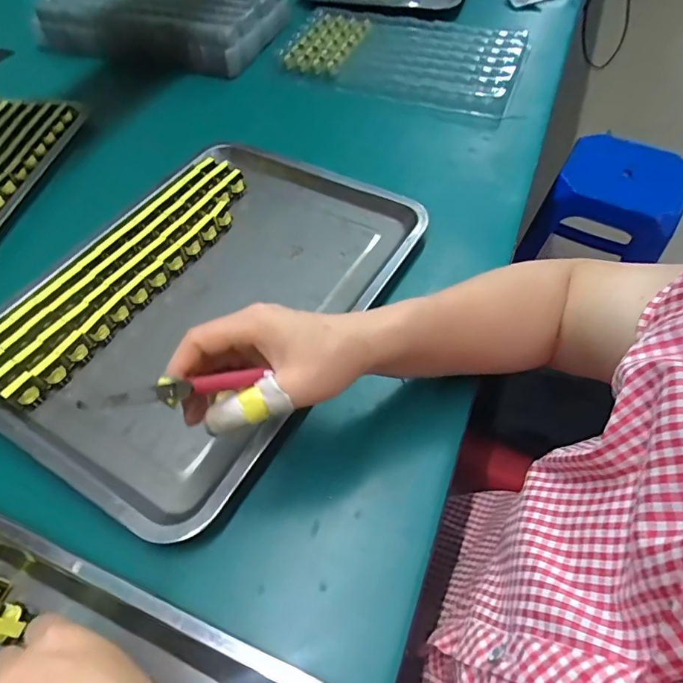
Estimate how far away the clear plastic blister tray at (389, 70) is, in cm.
70.8
